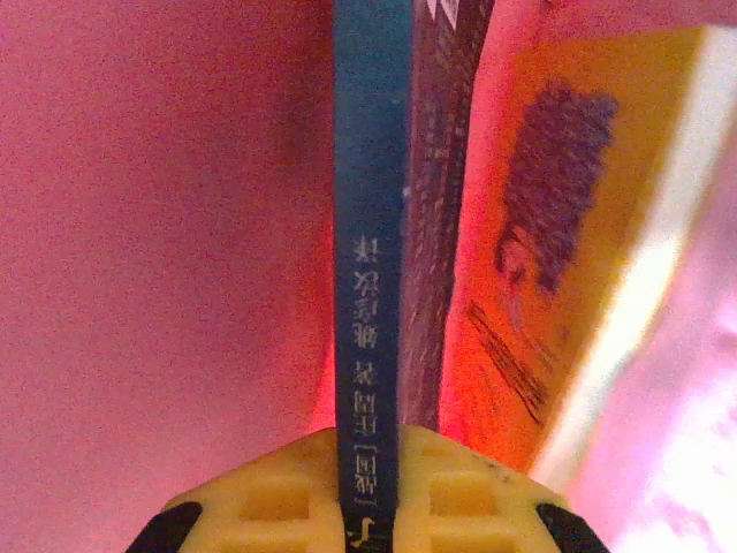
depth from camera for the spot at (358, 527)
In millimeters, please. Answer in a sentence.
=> That's 64 mm.
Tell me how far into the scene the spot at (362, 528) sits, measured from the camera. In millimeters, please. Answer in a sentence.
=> The depth is 64 mm.
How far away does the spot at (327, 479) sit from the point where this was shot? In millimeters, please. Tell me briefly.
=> 70 mm, roughly.
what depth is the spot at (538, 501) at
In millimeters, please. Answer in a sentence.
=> The spot at (538, 501) sits about 64 mm away.
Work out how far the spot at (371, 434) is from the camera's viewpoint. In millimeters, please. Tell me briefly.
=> 59 mm from the camera.
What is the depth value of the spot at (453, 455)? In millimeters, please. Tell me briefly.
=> About 77 mm.
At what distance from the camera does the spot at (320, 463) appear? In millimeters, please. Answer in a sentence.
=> That's 75 mm.
